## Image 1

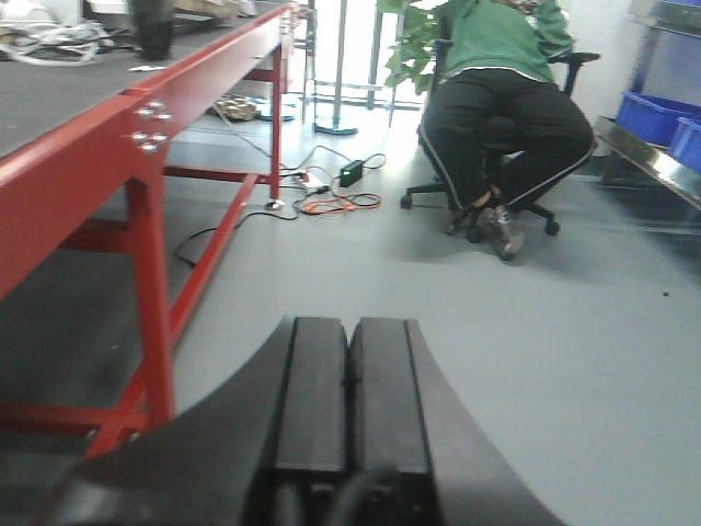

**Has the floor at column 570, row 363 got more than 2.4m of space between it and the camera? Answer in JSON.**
{"result": false}

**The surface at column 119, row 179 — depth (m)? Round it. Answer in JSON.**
{"result_m": 0.7}

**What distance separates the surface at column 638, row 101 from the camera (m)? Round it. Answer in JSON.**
{"result_m": 2.3}

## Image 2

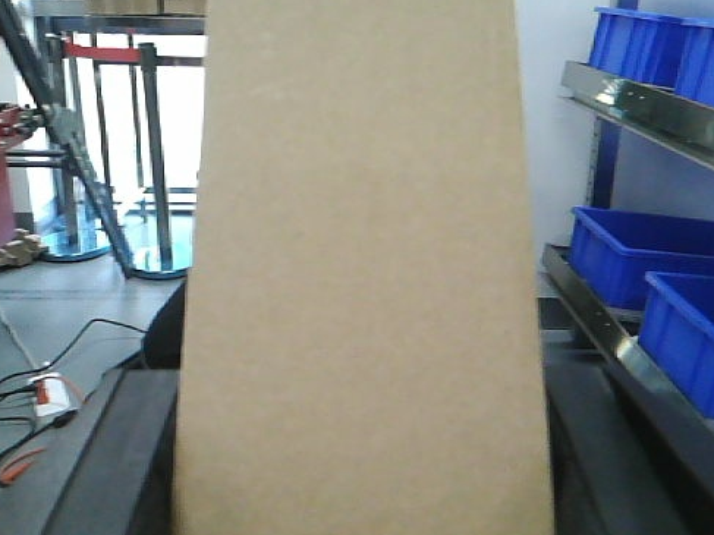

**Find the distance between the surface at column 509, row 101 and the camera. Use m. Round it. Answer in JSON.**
{"result_m": 0.1}

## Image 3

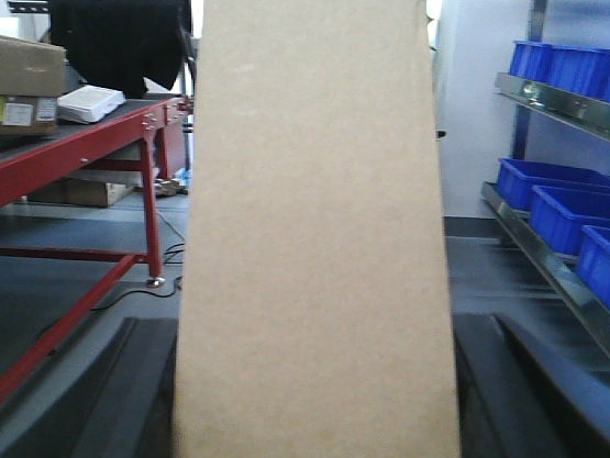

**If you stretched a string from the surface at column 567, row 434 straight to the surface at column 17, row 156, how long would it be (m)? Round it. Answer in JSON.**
{"result_m": 1.6}

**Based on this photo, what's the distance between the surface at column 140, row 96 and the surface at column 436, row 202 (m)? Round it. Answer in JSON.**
{"result_m": 2.5}

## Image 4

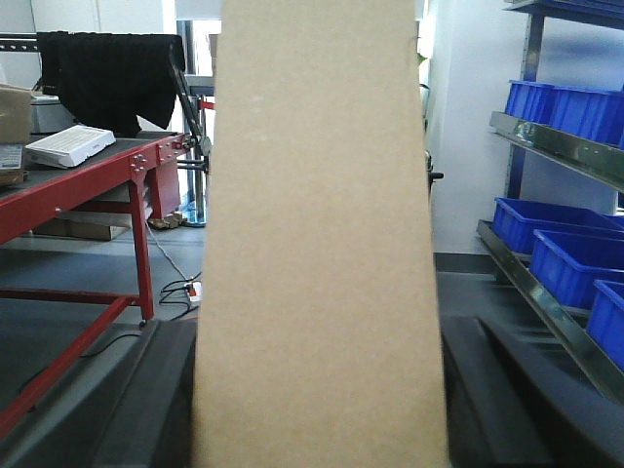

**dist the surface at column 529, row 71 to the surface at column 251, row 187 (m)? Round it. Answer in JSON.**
{"result_m": 2.2}

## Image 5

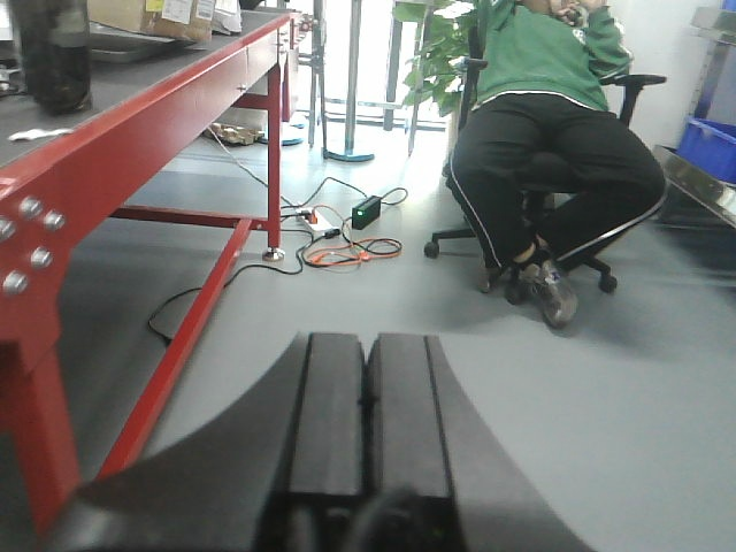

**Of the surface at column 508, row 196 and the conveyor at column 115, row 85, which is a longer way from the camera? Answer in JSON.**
{"result": "surface at column 508, row 196"}

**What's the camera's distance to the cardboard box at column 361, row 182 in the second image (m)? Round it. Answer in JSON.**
{"result_m": 0.1}

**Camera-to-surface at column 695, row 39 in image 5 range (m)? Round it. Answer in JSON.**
{"result_m": 2.1}

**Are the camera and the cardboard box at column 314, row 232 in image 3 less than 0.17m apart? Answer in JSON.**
{"result": true}

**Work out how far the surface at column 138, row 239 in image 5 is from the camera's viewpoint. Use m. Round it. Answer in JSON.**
{"result_m": 2.0}

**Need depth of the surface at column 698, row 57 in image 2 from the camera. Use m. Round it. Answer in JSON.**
{"result_m": 1.3}

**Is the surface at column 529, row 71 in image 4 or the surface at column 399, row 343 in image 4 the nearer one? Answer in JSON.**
{"result": "surface at column 399, row 343 in image 4"}

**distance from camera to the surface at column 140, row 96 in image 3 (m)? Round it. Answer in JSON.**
{"result_m": 2.4}

